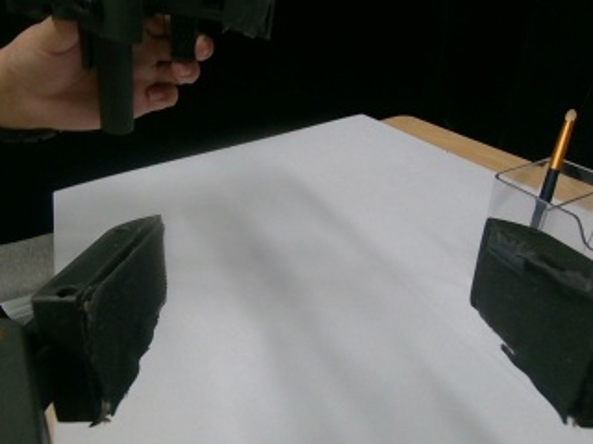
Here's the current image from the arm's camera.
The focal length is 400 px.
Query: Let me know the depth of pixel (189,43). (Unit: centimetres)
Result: 27.6 centimetres
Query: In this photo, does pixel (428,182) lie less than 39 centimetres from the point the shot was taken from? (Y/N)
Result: N
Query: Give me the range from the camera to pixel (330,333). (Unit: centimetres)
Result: 30.4 centimetres
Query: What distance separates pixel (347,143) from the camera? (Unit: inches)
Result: 23.7 inches
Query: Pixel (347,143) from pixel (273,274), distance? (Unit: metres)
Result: 0.303 metres
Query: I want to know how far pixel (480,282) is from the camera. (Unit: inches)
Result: 3.5 inches
